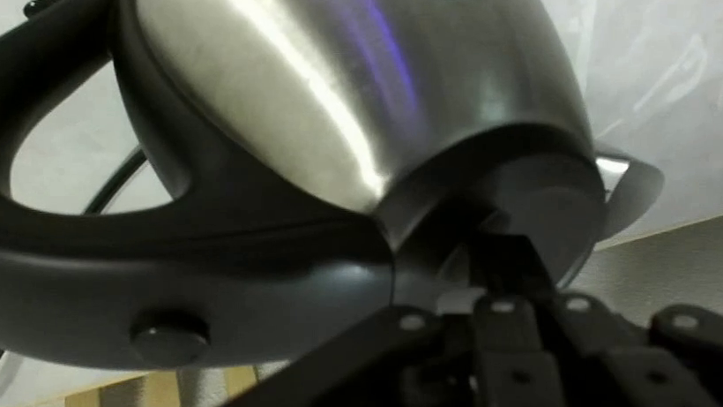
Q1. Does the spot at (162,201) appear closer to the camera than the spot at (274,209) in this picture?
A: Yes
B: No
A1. B

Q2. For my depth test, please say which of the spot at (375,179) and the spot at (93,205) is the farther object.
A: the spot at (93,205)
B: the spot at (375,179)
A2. A

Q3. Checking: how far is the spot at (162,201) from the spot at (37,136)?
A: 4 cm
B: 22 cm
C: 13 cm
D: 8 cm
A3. D

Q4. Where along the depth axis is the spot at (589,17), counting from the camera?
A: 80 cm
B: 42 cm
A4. B

